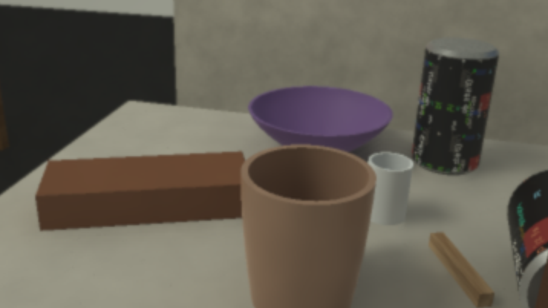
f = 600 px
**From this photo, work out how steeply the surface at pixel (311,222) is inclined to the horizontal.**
88 deg.

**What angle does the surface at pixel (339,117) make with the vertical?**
49 deg.

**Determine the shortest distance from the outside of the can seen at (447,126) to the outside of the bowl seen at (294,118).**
23 mm.

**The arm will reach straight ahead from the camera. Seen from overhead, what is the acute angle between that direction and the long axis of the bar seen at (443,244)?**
12 deg.

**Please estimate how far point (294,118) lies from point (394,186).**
208 mm.

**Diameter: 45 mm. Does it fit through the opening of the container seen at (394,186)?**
No.

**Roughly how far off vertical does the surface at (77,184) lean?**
89 deg.

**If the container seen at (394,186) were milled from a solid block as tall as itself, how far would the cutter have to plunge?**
44 mm.

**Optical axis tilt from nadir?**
66 deg.

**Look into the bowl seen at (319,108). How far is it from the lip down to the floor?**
44 mm.

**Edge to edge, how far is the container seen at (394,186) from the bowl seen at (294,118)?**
52 mm.

